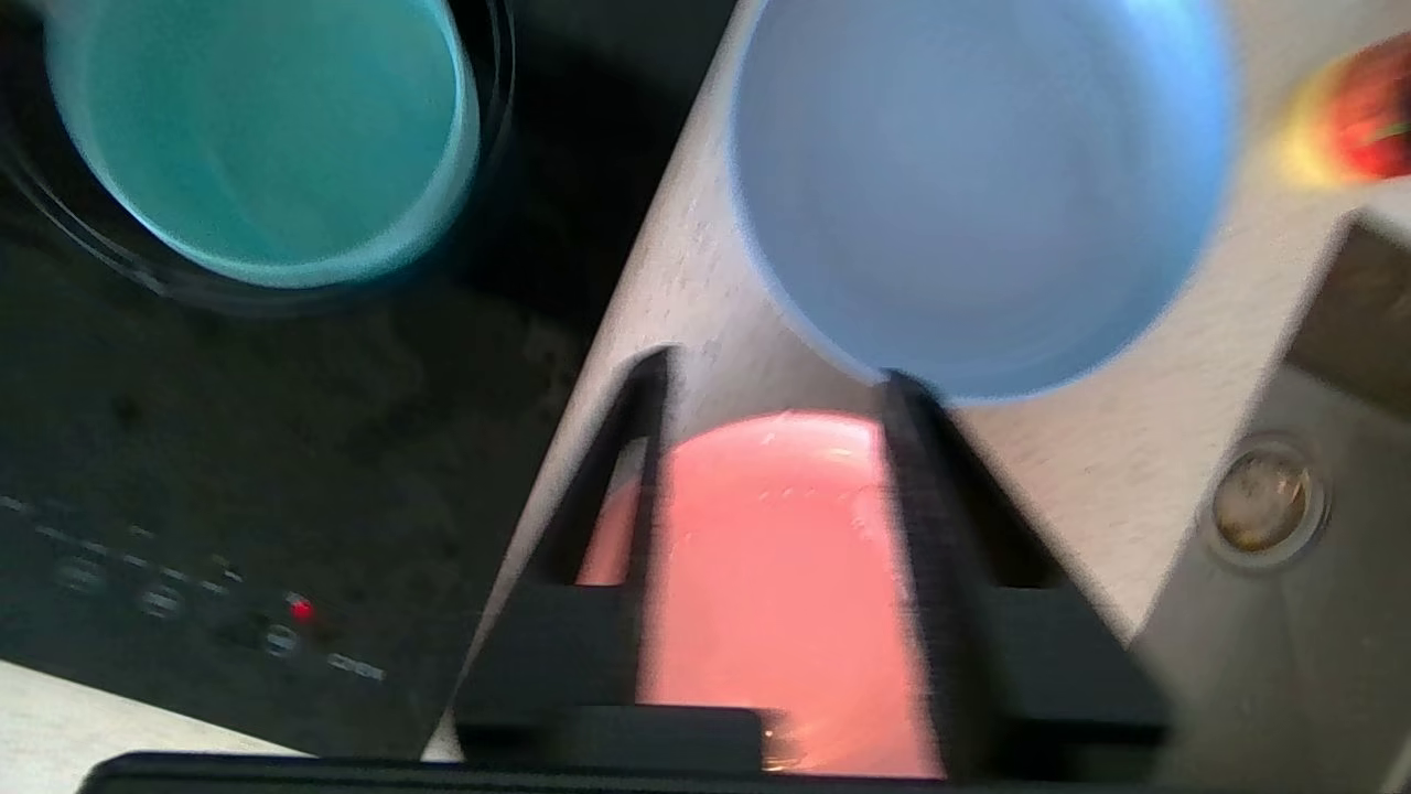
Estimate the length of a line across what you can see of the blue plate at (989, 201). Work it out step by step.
Real size ~ 19.7 cm
Edges: (734, 201), (1223, 201)
Size in pixels = 1223 - 734 = 489 px
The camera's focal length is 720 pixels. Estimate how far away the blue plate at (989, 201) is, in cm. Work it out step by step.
Distance = focal length * real size / size in pixels = 720 * 19.7 / 489 = 29.0 cm
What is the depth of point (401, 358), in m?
0.275
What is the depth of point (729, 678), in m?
0.313
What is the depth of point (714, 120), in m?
0.275
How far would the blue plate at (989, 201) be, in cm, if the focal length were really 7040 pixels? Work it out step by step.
Distance = focal length * real size / size in pixels = 7040 * 19.7 / 489 = 283.6 cm
